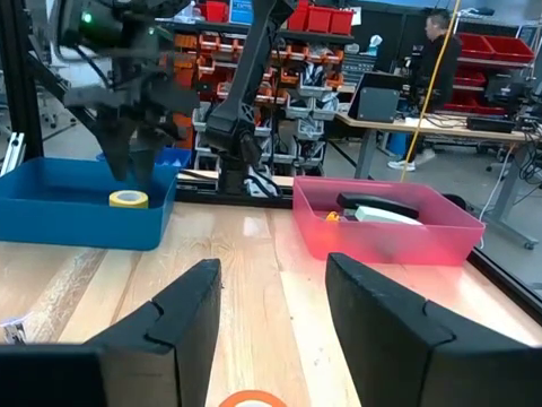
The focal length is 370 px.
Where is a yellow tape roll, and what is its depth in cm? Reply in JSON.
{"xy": [124, 198], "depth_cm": 60.0}
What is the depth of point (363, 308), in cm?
8.0
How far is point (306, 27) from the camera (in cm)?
199.0
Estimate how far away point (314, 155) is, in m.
2.27
